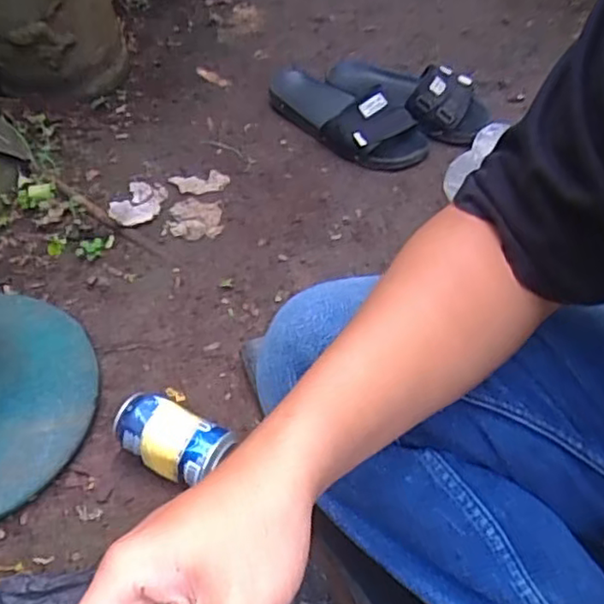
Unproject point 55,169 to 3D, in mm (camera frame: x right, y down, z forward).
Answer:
(-349, -187, 917)

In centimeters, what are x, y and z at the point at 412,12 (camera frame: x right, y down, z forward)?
(21.3, -55.6, 124.3)

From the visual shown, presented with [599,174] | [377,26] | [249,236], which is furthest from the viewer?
[377,26]

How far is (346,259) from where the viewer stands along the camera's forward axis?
0.836 metres

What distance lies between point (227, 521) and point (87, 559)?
1.316 feet

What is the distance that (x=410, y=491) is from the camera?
433mm

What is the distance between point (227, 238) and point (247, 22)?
0.587m

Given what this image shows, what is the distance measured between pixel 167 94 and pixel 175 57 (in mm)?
114

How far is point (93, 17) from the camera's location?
0.969 m

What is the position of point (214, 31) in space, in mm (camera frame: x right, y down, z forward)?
(-164, -506, 1212)

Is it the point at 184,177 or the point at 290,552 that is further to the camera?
the point at 184,177

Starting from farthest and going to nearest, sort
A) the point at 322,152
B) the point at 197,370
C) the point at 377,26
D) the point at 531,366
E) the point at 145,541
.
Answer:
the point at 377,26, the point at 322,152, the point at 197,370, the point at 531,366, the point at 145,541

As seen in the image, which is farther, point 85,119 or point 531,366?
point 85,119

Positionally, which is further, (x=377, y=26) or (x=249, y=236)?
(x=377, y=26)

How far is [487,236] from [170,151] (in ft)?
2.252

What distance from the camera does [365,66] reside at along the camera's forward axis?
111.0cm

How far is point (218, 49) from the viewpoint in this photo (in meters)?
1.175

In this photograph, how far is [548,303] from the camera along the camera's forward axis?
421 mm

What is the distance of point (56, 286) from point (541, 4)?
103.4cm

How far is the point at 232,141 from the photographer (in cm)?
99.9

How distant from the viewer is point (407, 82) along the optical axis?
1.029m

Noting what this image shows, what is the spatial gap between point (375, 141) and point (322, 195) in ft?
0.363

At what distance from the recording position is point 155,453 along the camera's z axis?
2.026 feet
